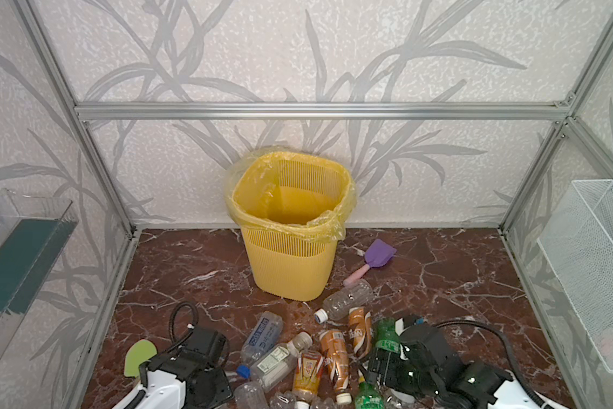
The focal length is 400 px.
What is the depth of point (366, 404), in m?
0.835
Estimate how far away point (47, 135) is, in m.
0.897
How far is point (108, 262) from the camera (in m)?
1.181
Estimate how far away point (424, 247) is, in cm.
119.2
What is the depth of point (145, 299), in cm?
107.0
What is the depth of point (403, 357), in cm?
74.3
